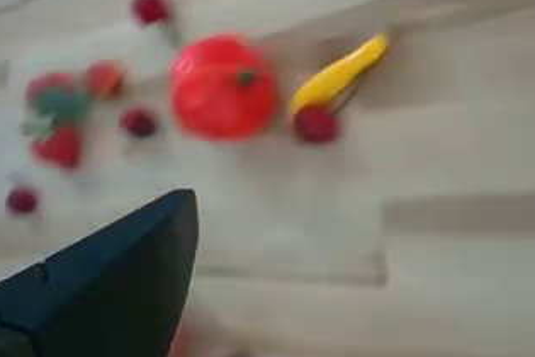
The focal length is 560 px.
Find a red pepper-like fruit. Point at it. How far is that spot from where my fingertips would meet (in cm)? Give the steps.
Where the fingertips would meet: pixel (396, 211), depth ≈ 10.9 cm
Red pepper-like fruit: pixel (226, 94), depth ≈ 29.0 cm
Ahead = object depth - fingertip depth = 29.0 - 10.9 = 18.1 cm
Right of the fingertips ≈ -7.1 cm
Down from the fingertips ≈ -3.0 cm
Straight-line distance = √(ahead² + right² + down²) = √(18.1² + (-7.1)² + (-3.0)²) = 19.7 cm
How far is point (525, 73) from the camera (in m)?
0.249
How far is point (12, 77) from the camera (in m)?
0.482
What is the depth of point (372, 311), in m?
0.283
